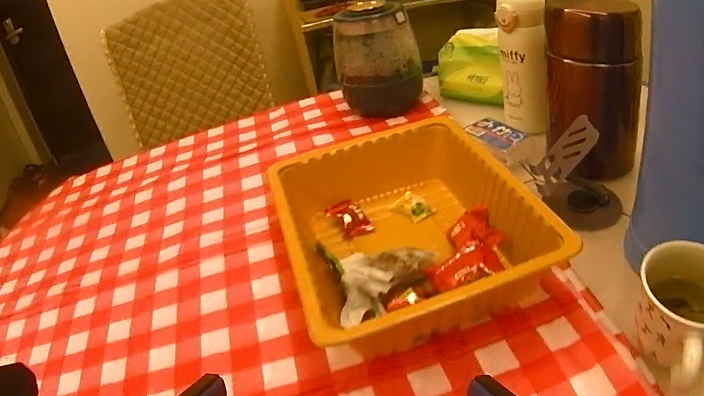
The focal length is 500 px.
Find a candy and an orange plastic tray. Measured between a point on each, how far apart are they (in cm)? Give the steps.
Candy: pixel (346, 212), depth ≈ 53.4 cm
Orange plastic tray: pixel (435, 161), depth ≈ 56.0 cm
Offset across the image ≈ 12.0 cm
Depth offset = 56.0 - 53.4 = 2.6 cm
Total distance = √(offset across the image² + depth offset²) = √(12.0² + 2.6²) = 12.3 cm
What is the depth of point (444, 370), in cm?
37.2
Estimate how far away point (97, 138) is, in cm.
306.6
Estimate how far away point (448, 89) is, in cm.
72.7
